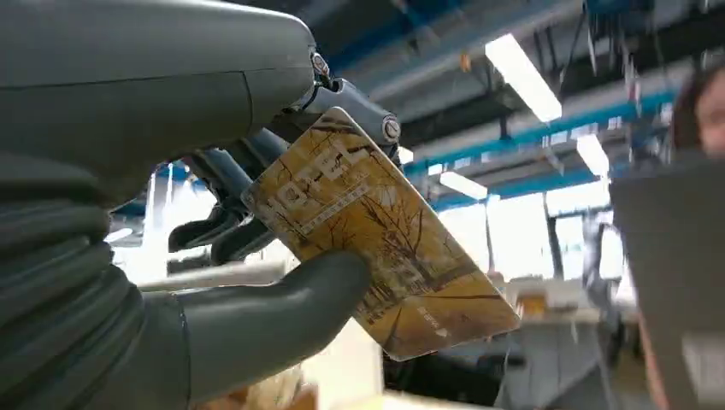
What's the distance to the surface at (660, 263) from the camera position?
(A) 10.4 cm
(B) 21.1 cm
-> (B) 21.1 cm
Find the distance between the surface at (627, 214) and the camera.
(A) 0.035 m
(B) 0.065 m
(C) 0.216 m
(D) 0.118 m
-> (C) 0.216 m
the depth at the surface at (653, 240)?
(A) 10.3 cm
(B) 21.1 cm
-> (B) 21.1 cm
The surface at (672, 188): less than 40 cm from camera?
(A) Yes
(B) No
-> (A) Yes
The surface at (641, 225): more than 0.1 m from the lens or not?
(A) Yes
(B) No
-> (A) Yes
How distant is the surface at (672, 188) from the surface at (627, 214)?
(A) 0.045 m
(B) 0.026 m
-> (B) 0.026 m
